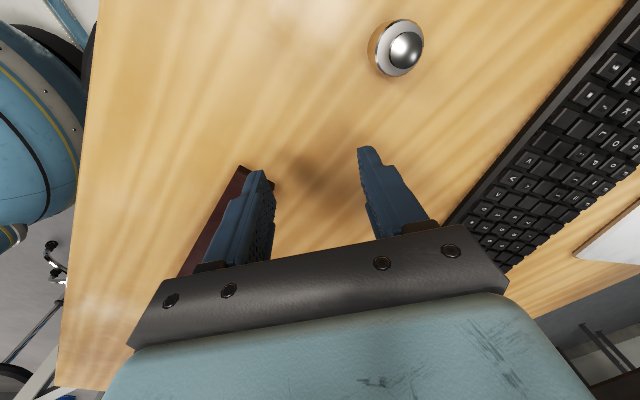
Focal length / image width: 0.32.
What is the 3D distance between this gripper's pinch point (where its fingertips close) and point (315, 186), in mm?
89

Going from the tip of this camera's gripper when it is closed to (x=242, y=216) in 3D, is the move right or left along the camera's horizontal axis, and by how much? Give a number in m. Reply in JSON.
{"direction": "left", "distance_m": 0.033}

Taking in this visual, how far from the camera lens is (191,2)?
152mm

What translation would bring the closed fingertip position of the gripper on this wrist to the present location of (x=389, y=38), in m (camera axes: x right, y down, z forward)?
(0.049, -0.088, -0.007)

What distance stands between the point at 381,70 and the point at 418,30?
3.0cm

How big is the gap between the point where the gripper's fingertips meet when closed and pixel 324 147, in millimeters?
73

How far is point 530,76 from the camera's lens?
0.616 feet

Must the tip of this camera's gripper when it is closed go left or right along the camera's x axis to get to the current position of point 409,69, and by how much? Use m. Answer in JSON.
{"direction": "right", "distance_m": 0.066}

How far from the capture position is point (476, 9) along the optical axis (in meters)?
0.161

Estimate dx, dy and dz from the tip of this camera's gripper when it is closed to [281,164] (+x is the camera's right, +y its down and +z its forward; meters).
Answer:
(-0.034, -0.020, 0.072)

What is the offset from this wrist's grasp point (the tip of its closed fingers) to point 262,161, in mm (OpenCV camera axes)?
(-52, -22, 69)

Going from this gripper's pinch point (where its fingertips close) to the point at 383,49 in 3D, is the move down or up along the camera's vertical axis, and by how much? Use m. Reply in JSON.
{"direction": "up", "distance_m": 0.083}

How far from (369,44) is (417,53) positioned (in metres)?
0.041

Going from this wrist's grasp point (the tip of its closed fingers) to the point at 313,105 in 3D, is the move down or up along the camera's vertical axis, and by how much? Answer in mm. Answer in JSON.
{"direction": "up", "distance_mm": 65}

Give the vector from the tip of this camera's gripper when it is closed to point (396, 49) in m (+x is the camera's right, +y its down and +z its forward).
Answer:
(0.051, -0.076, -0.014)

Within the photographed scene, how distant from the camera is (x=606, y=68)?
0.169m

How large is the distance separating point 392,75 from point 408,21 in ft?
0.098

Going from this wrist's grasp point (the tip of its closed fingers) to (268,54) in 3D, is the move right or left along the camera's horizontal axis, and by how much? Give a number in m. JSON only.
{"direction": "left", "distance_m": 0.034}

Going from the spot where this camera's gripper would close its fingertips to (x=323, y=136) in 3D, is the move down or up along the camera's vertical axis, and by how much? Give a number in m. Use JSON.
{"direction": "up", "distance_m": 0.043}

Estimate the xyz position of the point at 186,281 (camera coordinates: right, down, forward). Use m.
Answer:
(-0.041, 0.025, 0.070)
